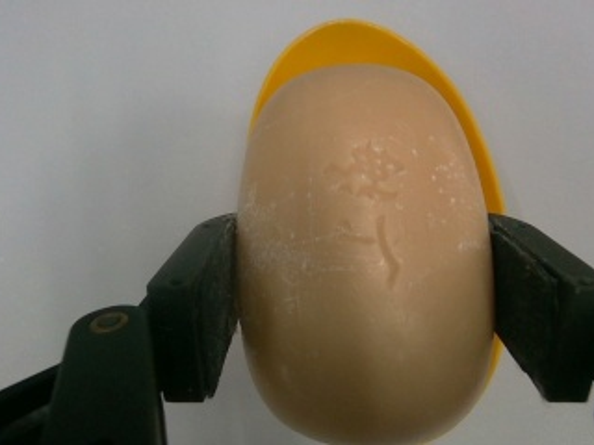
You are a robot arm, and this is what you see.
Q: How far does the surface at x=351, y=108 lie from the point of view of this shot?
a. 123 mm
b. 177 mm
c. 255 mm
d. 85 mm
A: d
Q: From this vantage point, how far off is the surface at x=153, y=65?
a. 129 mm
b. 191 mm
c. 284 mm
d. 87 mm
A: b
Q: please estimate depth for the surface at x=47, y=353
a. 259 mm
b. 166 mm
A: b
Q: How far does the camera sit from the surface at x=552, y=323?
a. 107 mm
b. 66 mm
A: b
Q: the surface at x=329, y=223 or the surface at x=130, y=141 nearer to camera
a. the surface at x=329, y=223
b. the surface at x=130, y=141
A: a
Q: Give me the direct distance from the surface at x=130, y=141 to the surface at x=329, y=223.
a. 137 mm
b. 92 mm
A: a
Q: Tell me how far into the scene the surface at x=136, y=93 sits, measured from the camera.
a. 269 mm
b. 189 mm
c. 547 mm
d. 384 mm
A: b
